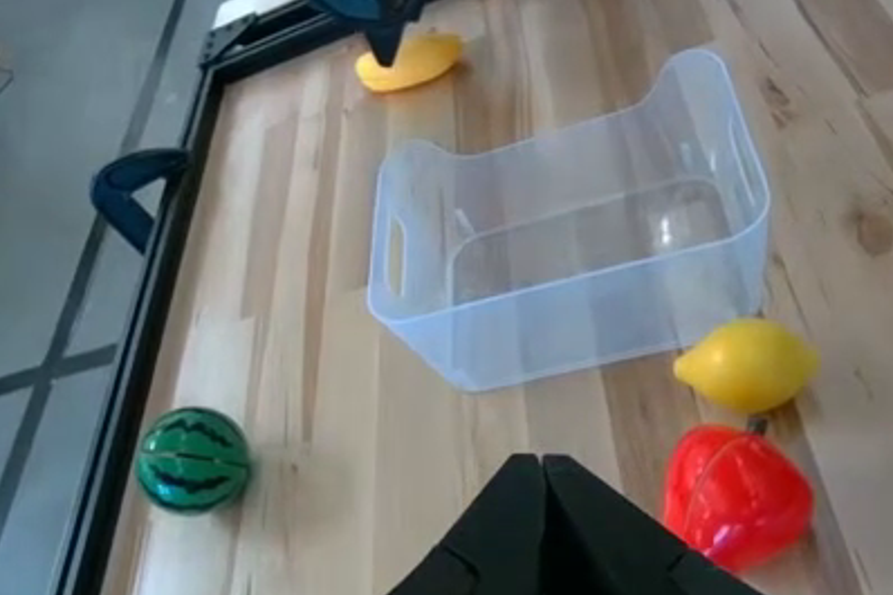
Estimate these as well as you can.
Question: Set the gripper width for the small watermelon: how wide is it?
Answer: About 60 millimeters across.

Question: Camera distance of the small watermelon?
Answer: The camera is 401 millimeters from the small watermelon.

